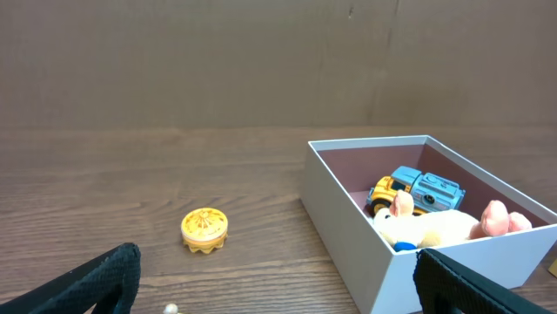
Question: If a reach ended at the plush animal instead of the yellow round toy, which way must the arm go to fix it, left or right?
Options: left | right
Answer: left

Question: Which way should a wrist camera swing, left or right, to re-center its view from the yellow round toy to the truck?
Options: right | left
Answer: right

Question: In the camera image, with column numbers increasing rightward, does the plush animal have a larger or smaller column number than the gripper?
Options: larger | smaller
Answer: larger

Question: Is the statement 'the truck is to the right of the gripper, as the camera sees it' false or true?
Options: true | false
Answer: true

